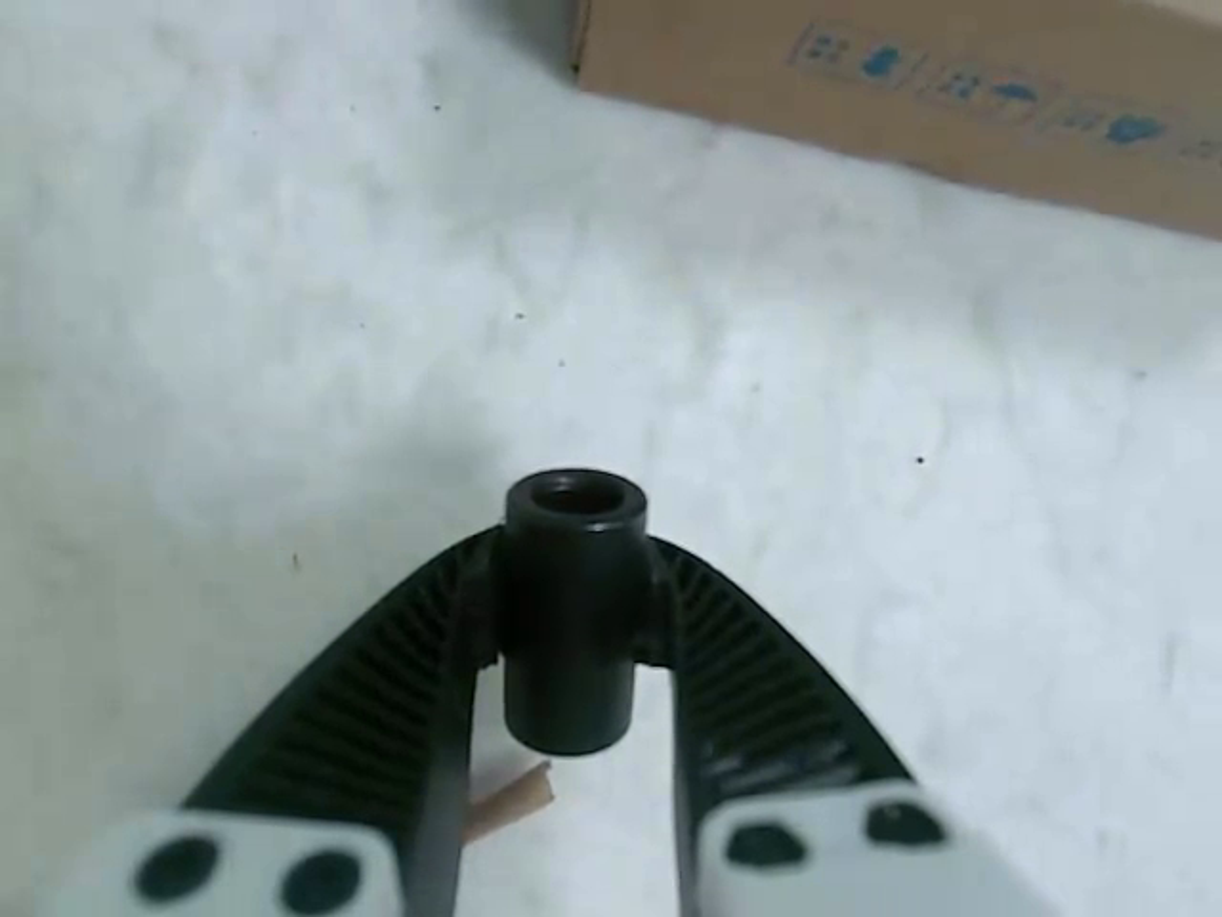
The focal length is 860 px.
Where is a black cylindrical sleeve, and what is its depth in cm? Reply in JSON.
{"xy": [575, 583], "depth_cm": 11.1}
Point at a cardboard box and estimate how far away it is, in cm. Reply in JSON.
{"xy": [726, 46], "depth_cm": 13.5}
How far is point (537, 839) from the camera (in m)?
0.134
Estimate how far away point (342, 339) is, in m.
0.141
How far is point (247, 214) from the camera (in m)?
0.142
